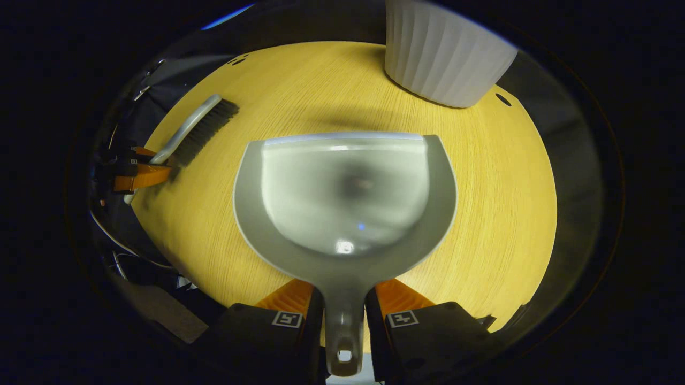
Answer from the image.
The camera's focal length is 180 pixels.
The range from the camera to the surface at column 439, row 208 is 13.4 centimetres.
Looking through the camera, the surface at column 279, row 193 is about 16.6 centimetres away.
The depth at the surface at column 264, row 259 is 11.1 centimetres.
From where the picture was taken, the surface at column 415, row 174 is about 16.2 centimetres away.
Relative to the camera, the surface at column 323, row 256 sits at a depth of 14.4 centimetres.
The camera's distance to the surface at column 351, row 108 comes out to 19.9 centimetres.
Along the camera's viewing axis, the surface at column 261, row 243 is 12.6 centimetres out.
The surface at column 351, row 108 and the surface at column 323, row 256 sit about 20.3 centimetres from each other.
